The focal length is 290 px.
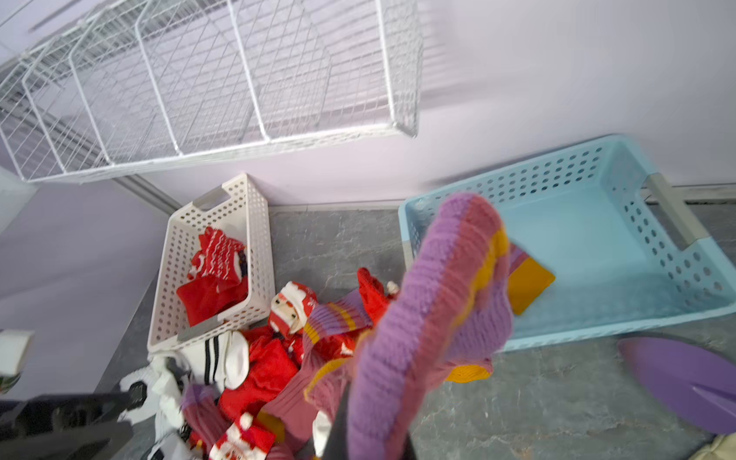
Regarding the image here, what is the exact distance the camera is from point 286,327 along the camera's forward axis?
1.496ft

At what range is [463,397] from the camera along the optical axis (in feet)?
1.193

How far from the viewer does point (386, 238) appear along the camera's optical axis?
0.519m

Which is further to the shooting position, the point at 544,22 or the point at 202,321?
the point at 202,321

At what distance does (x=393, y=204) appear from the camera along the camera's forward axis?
54.6 cm

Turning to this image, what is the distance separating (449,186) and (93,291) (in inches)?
30.89

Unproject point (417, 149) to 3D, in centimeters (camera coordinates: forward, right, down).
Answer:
(43.0, 7.3, -11.0)

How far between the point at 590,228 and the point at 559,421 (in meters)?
0.233

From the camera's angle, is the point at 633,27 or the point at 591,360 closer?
the point at 633,27

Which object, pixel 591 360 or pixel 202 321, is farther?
pixel 202 321

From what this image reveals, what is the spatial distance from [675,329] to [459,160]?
30.4 cm

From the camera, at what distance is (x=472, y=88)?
0.338m

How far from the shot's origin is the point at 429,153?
43.2 cm

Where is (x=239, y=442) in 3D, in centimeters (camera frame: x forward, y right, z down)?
(40.0, -18.0, 27.6)

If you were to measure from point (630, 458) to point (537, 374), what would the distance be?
9.8 cm

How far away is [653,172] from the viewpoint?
33.7 centimetres

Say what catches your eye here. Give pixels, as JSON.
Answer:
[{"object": "ribbed purple sock", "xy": [432, 296]}]

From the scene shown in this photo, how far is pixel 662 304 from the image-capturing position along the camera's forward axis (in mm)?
340
